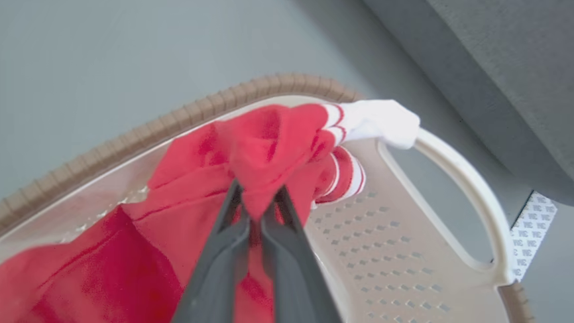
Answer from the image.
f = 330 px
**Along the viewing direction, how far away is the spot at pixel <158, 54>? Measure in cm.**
I'd say 29.7cm.

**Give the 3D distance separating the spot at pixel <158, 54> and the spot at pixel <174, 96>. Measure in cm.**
Roughly 4.5cm in a straight line.

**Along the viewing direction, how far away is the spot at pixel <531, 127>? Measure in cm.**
Roughly 27.0cm.

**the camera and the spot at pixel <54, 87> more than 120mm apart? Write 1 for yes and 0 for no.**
1

